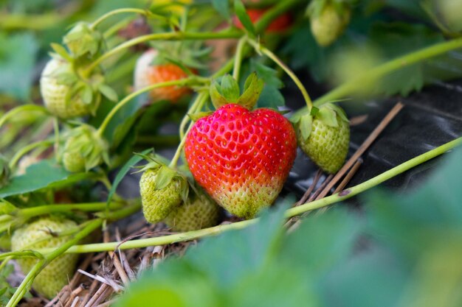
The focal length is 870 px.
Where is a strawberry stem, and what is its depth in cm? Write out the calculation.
Pixel: (288, 211)
Edge pixels: (40, 249), (460, 143)
Apparent size = sqrt((460 - 40)^2 + (249 - 143)^2) = 433 px
True size: about 14.1 cm
Distance = focal length * true size / apparent size = 870 * 14.1 / 433 = 28.3 cm
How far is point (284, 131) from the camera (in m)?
0.292
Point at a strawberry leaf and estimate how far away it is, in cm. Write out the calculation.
Pixel: (125, 171)
Edge pixels: (107, 202), (148, 149)
Apparent size = sqrt((148 - 107)^2 + (202 - 149)^2) = 67 px
True size: about 2.4 cm
Distance = focal length * true size / apparent size = 870 * 2.4 / 67 = 31.2 cm
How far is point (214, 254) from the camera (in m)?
0.214
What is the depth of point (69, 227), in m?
0.326
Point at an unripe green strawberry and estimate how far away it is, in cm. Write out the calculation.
Pixel: (46, 240)
Edge pixels: (39, 219), (55, 294)
Apparent size = sqrt((55 - 39)^2 + (294 - 219)^2) = 77 px
True size: about 2.9 cm
Distance = focal length * true size / apparent size = 870 * 2.9 / 77 = 32.8 cm
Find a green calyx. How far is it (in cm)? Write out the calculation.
Pixel: (82, 85)
Edge pixels: (52, 60), (114, 101)
Apparent size = sqrt((114 - 52)^2 + (101 - 60)^2) = 74 px
True size: about 3.0 cm
Distance = focal length * true size / apparent size = 870 * 3.0 / 74 = 35.3 cm
